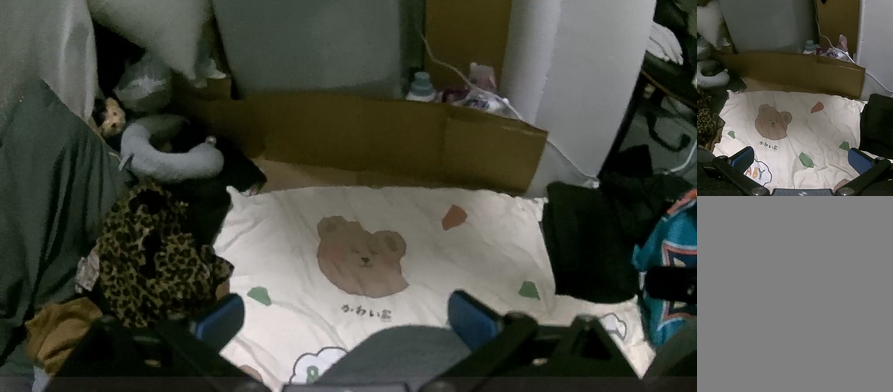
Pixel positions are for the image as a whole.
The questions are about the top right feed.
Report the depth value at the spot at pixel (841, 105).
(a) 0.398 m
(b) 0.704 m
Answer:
(b) 0.704 m
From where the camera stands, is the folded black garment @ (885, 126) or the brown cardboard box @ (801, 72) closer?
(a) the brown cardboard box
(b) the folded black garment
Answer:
(b) the folded black garment
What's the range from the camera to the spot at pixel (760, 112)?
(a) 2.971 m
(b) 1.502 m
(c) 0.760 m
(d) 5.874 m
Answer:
(c) 0.760 m
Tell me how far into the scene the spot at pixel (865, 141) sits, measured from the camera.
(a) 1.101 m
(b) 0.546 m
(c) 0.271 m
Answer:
(b) 0.546 m
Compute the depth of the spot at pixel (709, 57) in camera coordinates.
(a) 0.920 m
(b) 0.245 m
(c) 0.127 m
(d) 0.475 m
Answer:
(a) 0.920 m
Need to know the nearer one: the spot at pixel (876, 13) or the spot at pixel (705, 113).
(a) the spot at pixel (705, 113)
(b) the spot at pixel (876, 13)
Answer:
(b) the spot at pixel (876, 13)
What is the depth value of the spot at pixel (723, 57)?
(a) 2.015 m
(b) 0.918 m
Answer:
(b) 0.918 m
